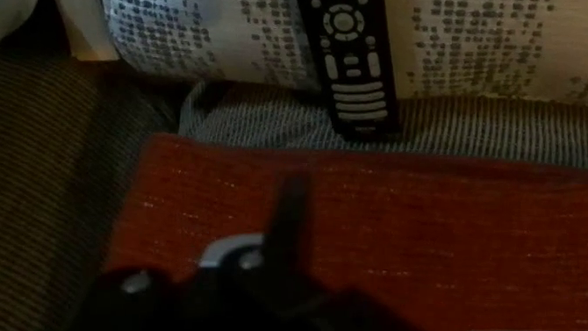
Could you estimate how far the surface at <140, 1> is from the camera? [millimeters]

I'd say 471 mm.

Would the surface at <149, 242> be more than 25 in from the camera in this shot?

no

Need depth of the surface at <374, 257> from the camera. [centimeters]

Roughly 39 cm.

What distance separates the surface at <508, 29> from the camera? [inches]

The camera is 16 in from the surface at <508, 29>.

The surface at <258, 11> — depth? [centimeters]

It's roughly 44 cm from the lens.

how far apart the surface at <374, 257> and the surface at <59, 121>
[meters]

They're about 0.29 m apart.

